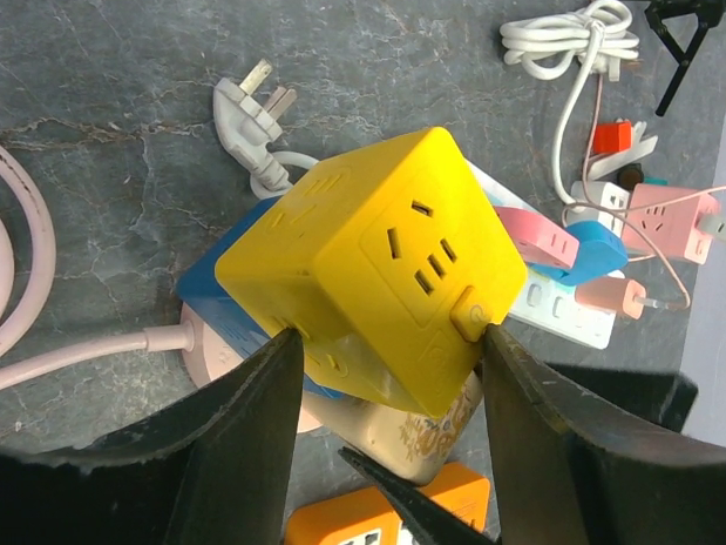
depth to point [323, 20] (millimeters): 266
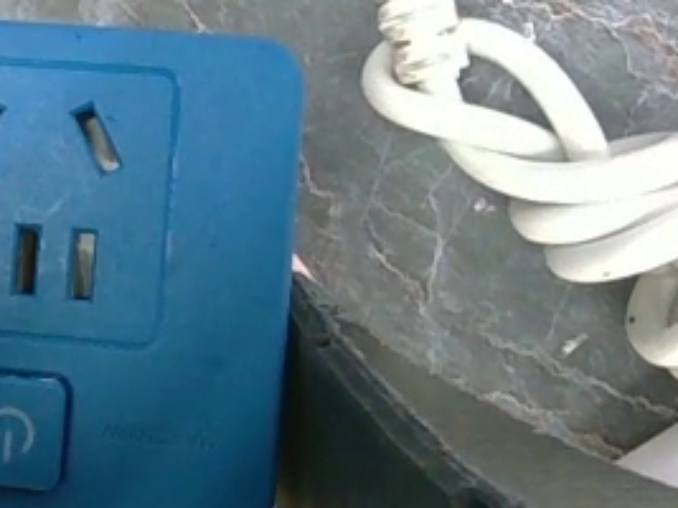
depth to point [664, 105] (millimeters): 225
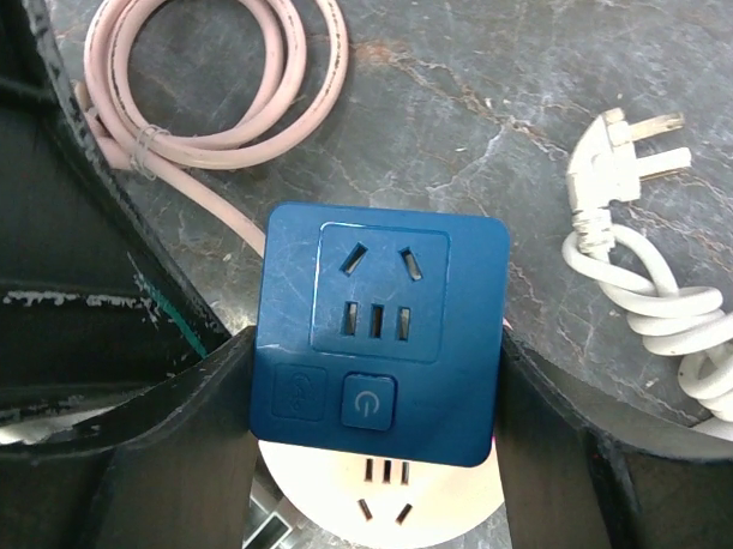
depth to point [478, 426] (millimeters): 119
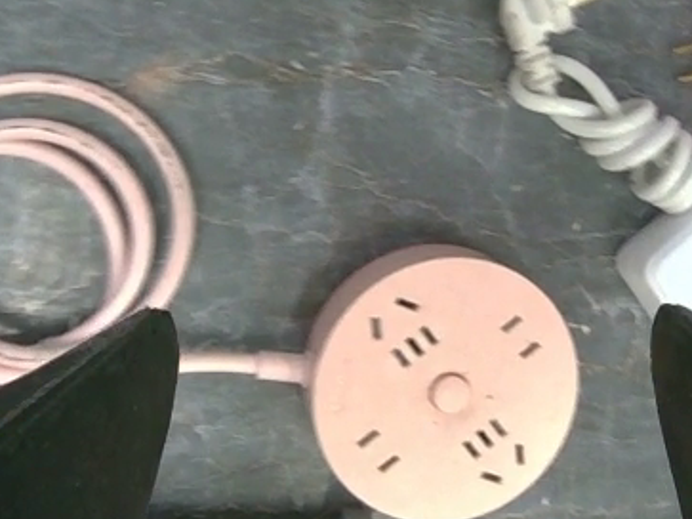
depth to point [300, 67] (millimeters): 302
